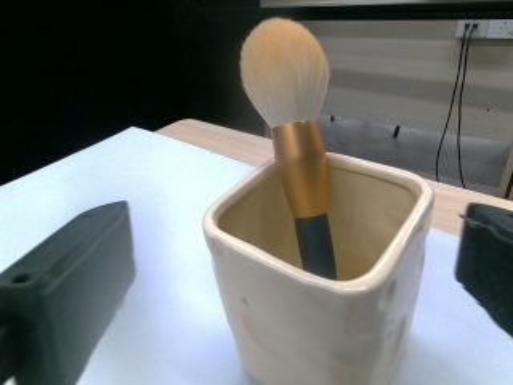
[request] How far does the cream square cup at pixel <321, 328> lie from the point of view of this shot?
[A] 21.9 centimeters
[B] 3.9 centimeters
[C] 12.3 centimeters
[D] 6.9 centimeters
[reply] [C]
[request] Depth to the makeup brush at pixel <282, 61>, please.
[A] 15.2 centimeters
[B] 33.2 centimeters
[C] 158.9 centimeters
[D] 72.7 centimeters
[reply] [A]
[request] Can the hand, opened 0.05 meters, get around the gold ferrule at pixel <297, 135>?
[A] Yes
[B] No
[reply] [A]
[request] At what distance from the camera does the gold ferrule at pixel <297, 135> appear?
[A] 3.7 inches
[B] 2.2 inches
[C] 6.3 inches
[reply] [C]
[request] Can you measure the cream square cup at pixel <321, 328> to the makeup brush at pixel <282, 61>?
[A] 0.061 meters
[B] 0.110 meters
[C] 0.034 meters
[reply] [B]
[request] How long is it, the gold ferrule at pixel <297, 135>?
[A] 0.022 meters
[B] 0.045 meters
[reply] [B]
